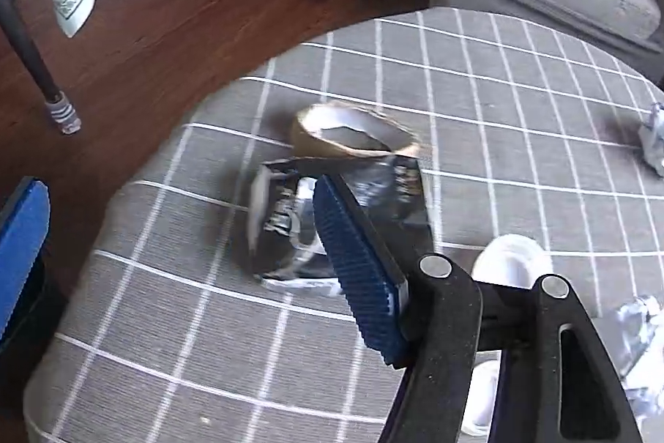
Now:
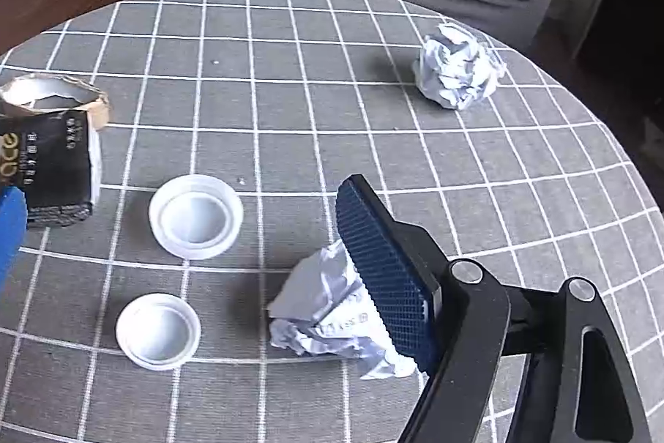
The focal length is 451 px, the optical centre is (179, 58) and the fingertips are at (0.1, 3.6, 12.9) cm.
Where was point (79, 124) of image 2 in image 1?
[411, 174]
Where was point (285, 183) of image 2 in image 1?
[565, 242]
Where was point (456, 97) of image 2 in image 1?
out of view
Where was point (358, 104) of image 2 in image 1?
[603, 164]
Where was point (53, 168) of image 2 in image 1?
[389, 224]
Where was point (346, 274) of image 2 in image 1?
[641, 333]
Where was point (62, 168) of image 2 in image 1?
[400, 224]
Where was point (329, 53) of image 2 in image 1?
[573, 107]
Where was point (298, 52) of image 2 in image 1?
[552, 103]
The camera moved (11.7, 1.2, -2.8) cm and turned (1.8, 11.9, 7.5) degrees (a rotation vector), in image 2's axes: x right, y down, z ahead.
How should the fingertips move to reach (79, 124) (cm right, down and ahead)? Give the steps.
In image 1: (411, 174)
Lens distortion: too large to triangulate
Depth ≈ 21.3 cm
Right of the camera = (x − centre x) × depth / focal length = (79 − 179) × 21.3 / 451 = -4.7 cm
Down from the camera = (y − centre y) × depth / focal length = (124 − 58) × 21.3 / 451 = 3.1 cm
From the fingertips = (right, down, depth) − fingertips = (-4.7, 3.1, 21.3) − (0.1, 3.6, 12.9) = (-4.8, -0.5, 8.4) cm
Is that point where the fingertips would close? no
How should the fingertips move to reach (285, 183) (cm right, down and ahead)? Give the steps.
In image 1: (565, 242)
Lens distortion: too large to triangulate
Depth ≈ 21.0 cm
Right of the camera ≈ 5.2 cm
Down from the camera ≈ 6.1 cm
From the fingertips = (right, down, depth) − fingertips = (5.2, 6.1, 21.0) − (0.1, 3.6, 12.9) = (5.1, 2.5, 8.1) cm
Is that point where the fingertips would close? no
